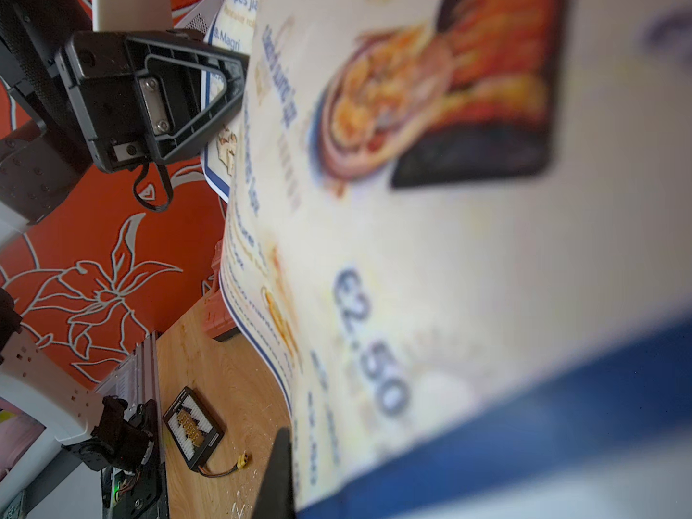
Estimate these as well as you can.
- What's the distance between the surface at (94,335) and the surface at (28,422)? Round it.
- around 25 cm
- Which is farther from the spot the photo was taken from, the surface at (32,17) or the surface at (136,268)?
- the surface at (136,268)
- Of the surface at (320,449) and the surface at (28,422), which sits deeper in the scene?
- the surface at (28,422)
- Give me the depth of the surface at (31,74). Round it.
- around 20 cm
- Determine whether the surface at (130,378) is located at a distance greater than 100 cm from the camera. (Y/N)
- N
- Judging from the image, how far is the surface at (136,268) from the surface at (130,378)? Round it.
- around 26 cm
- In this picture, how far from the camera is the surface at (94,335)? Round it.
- around 72 cm
